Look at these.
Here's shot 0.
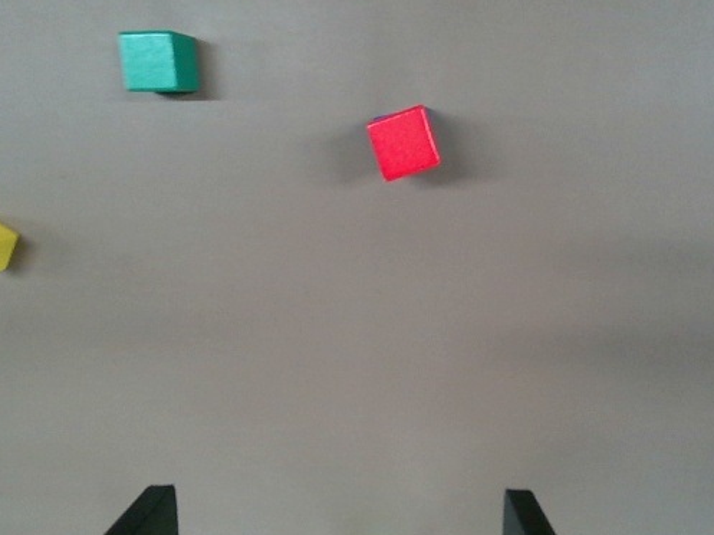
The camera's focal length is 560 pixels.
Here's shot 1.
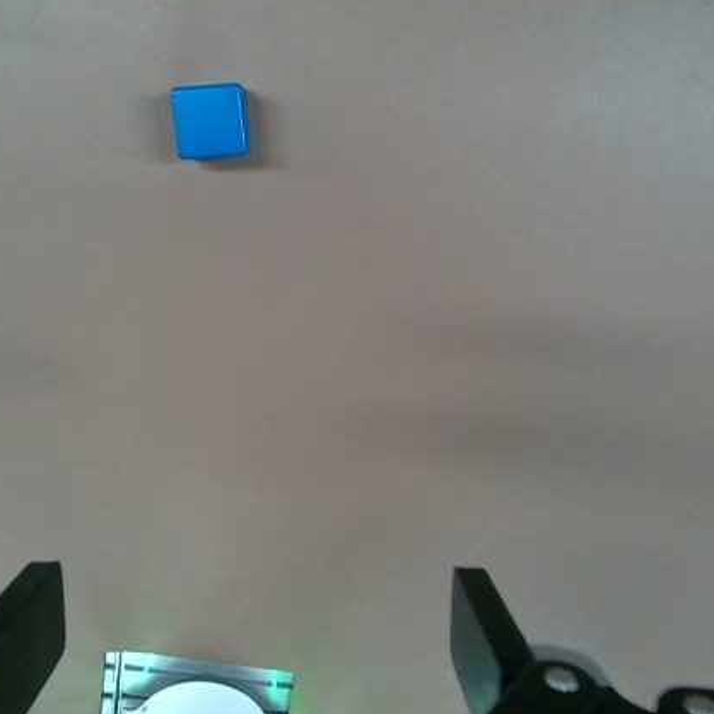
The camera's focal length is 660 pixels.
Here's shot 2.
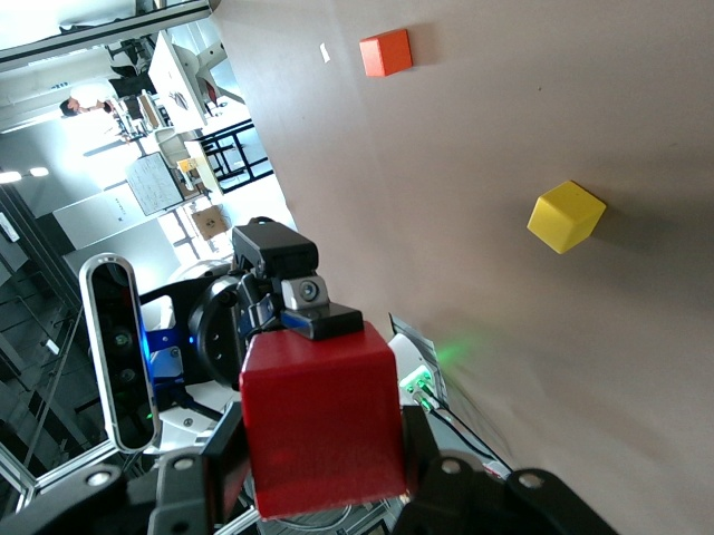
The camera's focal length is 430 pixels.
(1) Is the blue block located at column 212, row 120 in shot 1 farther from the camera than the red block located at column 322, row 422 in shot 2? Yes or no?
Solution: yes
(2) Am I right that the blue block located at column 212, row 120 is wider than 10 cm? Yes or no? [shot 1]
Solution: no
